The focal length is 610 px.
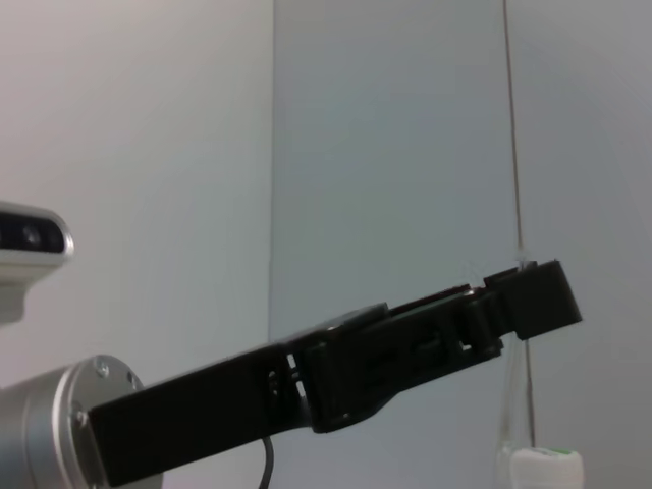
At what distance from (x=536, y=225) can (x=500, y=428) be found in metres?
0.189

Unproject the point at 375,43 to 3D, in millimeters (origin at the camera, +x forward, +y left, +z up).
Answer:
(756, -52, 247)

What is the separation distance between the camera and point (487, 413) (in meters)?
0.583

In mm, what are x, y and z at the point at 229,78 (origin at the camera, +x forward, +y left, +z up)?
(852, 142, 230)

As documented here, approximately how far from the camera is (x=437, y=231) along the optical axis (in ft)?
2.129

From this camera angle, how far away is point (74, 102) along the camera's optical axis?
70.5 centimetres

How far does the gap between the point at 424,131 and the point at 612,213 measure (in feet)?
0.766

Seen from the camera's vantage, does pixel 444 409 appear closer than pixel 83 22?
Yes

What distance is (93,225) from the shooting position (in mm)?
703

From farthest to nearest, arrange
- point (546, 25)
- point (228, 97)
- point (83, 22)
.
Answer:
1. point (228, 97)
2. point (83, 22)
3. point (546, 25)

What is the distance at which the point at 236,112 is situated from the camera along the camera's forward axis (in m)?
0.853

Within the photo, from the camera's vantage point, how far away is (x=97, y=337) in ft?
2.281

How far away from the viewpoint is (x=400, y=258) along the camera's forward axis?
684mm

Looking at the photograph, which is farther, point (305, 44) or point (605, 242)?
point (305, 44)

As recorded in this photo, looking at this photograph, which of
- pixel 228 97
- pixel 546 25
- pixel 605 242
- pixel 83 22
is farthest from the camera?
pixel 228 97

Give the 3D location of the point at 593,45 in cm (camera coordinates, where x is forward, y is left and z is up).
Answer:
(54.2, -22.7, 17.5)

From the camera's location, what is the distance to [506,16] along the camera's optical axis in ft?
2.019

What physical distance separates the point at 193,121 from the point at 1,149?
0.234 metres

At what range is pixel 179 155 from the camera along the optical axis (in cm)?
78.6

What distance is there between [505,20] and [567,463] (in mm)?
472

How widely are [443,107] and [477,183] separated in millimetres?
100

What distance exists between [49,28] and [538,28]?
0.523m
